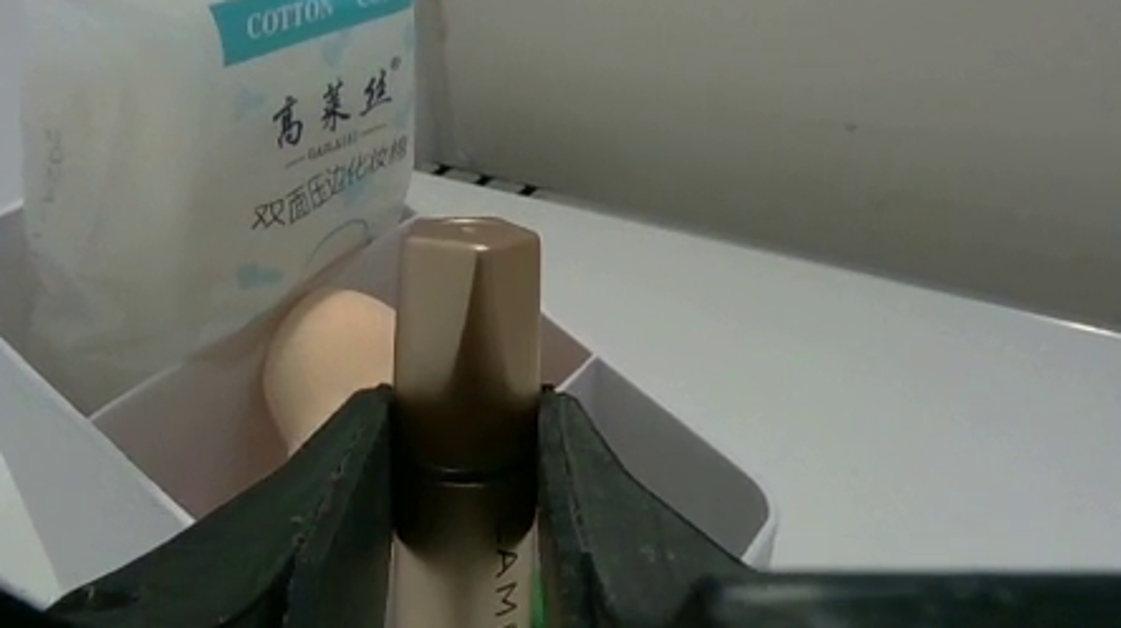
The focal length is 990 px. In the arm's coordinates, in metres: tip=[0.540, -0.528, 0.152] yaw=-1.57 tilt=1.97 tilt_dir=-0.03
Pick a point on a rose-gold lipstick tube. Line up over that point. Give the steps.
Rose-gold lipstick tube: pixel (468, 276)
Going straight down, the gripper lands: below the image
Gap right in the image ≈ 0.003 m
Gap up in the image ≈ -0.013 m, after correcting for the viewing angle (in raw pixels, the point is above the landing spot)
Image right, in the arm's axes = (cos(yaw), sin(yaw)) = (cos(-1.57), sin(-1.57)) = (0.001, -1.000)
Image up, in the arm's axes = (-sin(yaw), cos(yaw)) = (1.000, 0.001)
Move = gap right × image right + gap up × image up = 0.003 × (0.001, -1.000) + (-0.013) × (1.000, 0.001) = (-0.013, -0.003) m
New position = tip + move = (0.540, -0.528) + (-0.013, -0.003) = (0.527, -0.531) m
Length of the move = √((-0.013)² + (-0.003)²) = 0.013 m
Lined up before the move (within 0.02 m)? 0.013 < 0.02, so yes
